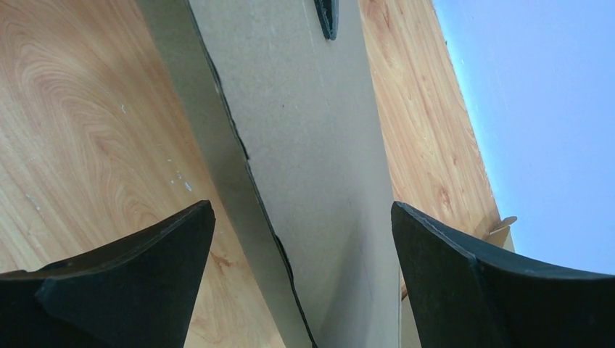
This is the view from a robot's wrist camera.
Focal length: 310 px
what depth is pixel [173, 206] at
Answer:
About 260 millimeters
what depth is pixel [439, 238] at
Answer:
About 96 millimeters
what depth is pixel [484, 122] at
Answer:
About 580 millimeters
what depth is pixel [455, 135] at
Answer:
About 535 millimeters
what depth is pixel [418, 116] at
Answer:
About 472 millimeters
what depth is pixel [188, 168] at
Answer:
About 270 millimeters
